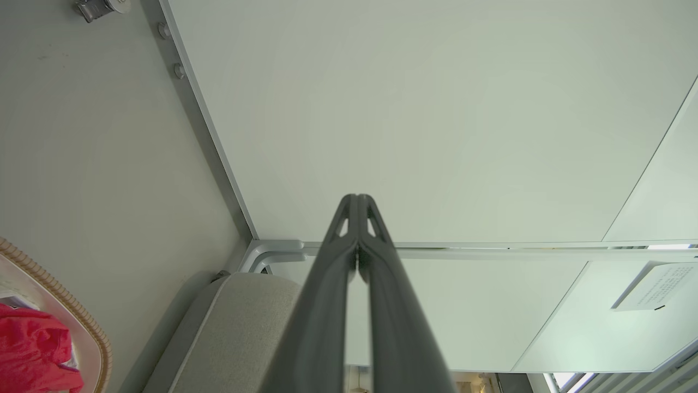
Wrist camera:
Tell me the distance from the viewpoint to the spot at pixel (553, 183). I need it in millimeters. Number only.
689
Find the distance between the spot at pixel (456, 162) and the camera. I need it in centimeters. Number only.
68.8
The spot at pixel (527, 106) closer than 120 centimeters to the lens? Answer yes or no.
Yes.
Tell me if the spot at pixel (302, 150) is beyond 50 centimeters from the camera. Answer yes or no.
Yes.
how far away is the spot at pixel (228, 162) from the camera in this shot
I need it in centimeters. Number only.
76.0
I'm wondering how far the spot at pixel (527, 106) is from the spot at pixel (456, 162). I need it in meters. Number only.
0.196
